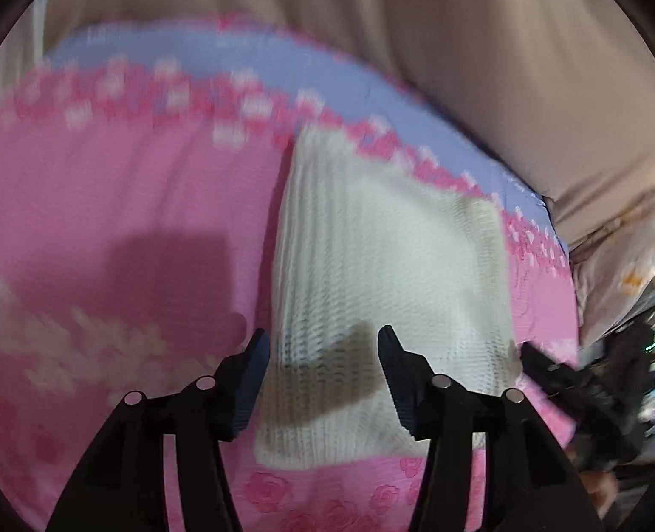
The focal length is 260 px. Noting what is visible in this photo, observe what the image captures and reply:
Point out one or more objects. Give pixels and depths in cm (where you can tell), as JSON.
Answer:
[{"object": "beige curtain", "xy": [494, 74]}, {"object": "folded white knit sweater", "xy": [378, 276]}, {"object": "pink floral bedsheet", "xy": [110, 209], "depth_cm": 13.7}]

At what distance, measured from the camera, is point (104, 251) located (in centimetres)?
12.7

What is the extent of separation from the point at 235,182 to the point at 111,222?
4.09 inches

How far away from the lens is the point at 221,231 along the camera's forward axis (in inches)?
6.83

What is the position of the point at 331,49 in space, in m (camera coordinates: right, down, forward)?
(0.010, -0.397, 0.351)

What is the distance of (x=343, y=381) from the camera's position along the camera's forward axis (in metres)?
0.14

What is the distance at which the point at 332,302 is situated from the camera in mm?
152

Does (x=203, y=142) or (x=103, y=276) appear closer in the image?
(x=103, y=276)

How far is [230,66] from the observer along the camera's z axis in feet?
0.80

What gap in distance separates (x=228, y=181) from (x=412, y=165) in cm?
23.3

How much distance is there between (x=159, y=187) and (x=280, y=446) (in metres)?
0.20

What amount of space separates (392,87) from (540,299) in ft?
1.64

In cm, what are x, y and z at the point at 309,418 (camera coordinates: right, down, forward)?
(-1.0, 8.7, 12.9)

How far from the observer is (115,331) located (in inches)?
4.66

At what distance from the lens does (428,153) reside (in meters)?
0.34

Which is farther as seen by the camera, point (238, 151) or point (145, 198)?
point (238, 151)

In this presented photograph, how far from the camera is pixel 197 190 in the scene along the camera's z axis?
0.17 m

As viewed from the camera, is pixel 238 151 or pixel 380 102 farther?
pixel 380 102
